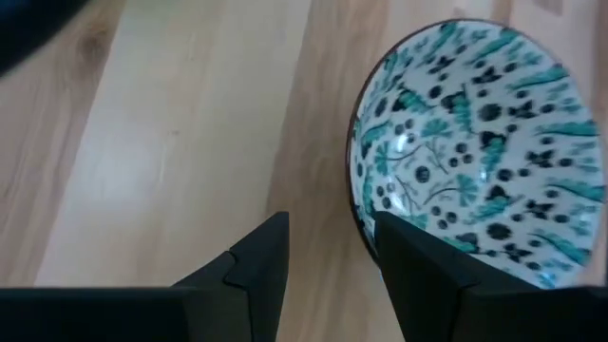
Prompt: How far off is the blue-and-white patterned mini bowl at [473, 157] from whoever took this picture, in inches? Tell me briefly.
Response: 6.6 inches or so.

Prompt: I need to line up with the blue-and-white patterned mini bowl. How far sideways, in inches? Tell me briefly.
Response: Around 3.2 inches right.

